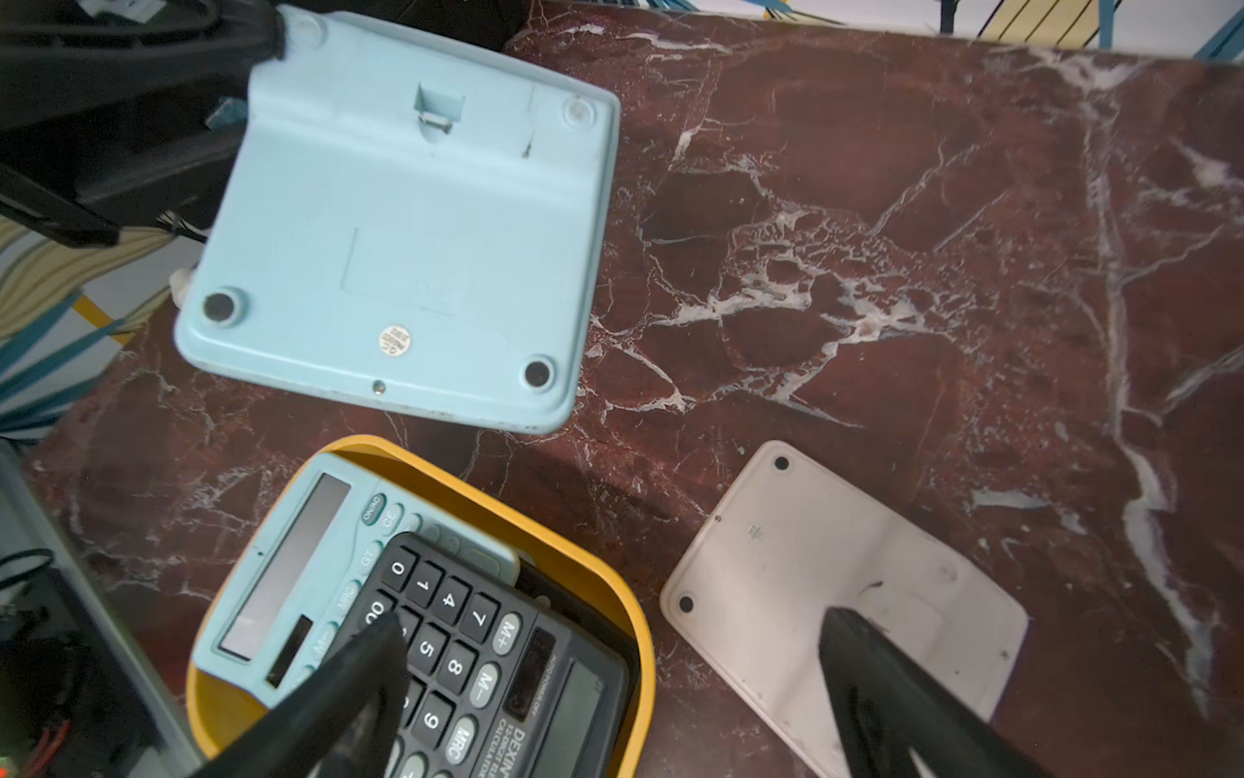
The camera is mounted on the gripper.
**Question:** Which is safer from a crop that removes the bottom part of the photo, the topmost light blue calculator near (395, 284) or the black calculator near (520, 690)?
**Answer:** the topmost light blue calculator

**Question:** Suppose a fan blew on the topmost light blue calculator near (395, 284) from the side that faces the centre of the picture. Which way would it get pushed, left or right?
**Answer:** left

